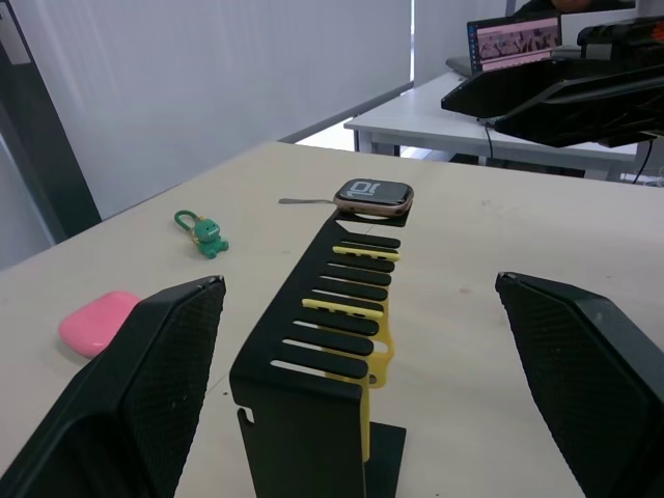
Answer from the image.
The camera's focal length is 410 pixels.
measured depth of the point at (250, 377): 13 cm.
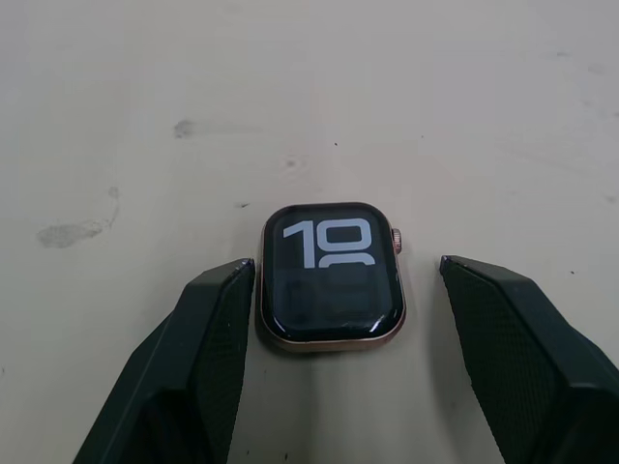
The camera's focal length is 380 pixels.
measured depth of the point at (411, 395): 9 cm.
